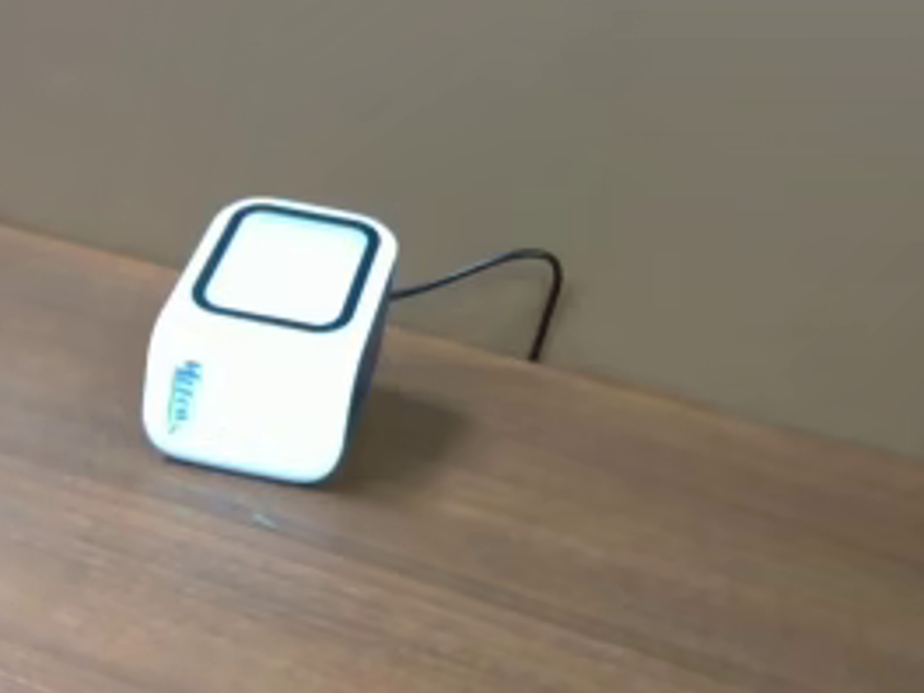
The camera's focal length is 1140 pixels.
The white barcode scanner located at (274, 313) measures 3.6 inches across.
